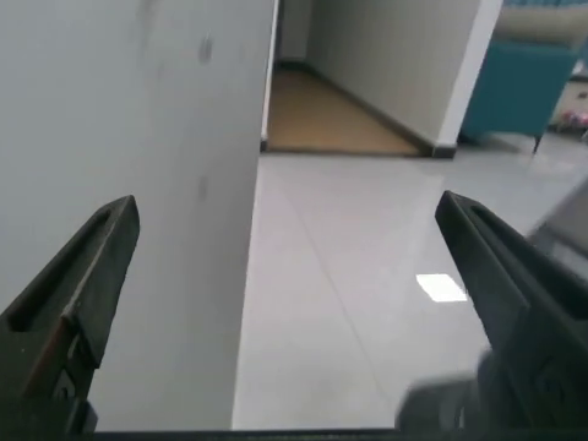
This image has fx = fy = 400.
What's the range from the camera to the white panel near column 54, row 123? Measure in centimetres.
26.8 centimetres.
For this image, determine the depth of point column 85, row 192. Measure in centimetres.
29.9 centimetres.
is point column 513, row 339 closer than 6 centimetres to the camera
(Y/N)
N.
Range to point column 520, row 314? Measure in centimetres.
8.8 centimetres.
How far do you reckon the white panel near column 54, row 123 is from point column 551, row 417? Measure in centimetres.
30.9 centimetres.
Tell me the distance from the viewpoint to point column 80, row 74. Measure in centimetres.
26.0 centimetres.
